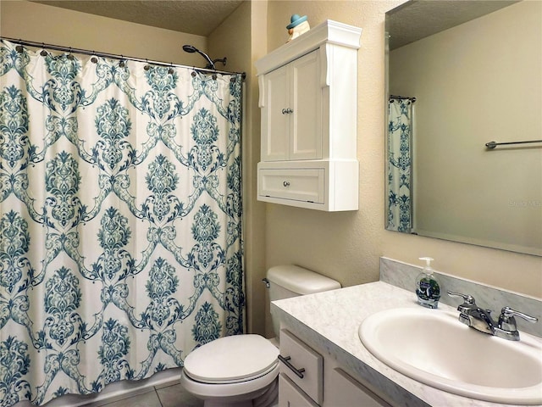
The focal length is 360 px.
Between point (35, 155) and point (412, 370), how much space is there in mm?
1834

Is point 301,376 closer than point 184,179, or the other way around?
point 301,376

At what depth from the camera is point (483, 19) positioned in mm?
1107

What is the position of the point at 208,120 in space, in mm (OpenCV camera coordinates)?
(-369, -490, 2127)

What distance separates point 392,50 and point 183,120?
1183 mm

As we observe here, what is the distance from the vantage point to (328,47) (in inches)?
57.5

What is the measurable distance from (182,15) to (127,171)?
127 centimetres

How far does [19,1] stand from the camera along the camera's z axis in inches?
90.1

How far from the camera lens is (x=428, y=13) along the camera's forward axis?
1.26 m

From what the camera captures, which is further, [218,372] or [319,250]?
[319,250]

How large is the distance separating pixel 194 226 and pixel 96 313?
68 centimetres

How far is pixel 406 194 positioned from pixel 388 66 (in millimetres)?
510

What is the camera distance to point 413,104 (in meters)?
1.32

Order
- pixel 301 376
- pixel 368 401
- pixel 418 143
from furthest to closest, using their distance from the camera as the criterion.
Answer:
pixel 418 143, pixel 301 376, pixel 368 401

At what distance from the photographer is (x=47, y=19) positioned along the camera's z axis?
7.78ft

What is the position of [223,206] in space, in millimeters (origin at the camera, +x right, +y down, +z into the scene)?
(-288, 18, 2199)

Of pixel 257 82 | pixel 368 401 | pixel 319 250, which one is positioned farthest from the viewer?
pixel 257 82

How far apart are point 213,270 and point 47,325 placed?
882 millimetres

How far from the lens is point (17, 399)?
1.75 metres

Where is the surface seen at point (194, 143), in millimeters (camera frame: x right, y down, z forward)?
(-446, -348, 2088)

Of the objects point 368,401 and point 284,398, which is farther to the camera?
point 284,398

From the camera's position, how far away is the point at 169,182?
2.02m

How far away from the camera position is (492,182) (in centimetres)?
108
